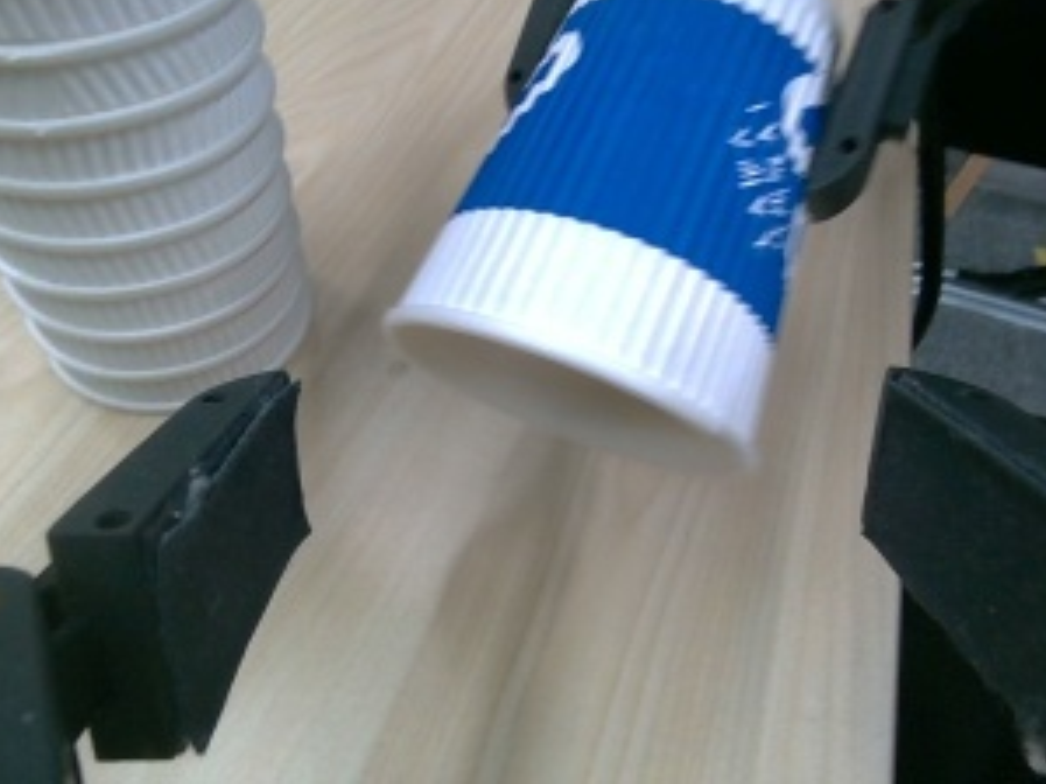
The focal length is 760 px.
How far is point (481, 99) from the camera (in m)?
0.337
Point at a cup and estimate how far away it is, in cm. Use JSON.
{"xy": [589, 306], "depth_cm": 11.6}
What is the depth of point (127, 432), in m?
0.210
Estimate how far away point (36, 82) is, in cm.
14.0
